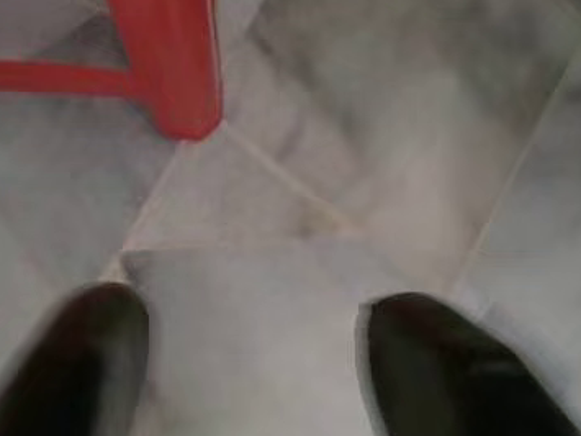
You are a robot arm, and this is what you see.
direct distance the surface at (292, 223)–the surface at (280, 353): 13.3 cm.
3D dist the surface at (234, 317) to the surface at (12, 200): 25.3 cm.
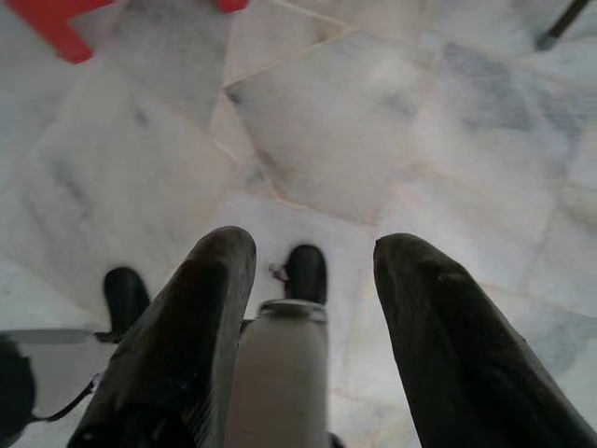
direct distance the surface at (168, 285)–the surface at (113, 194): 64.8 cm.
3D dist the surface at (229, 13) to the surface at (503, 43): 46.9 cm.
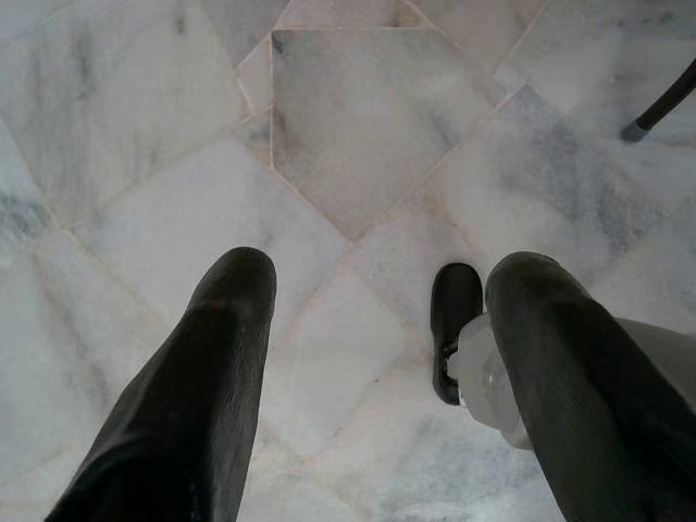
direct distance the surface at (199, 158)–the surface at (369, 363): 40.4 cm.
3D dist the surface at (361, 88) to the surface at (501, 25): 22.2 cm.
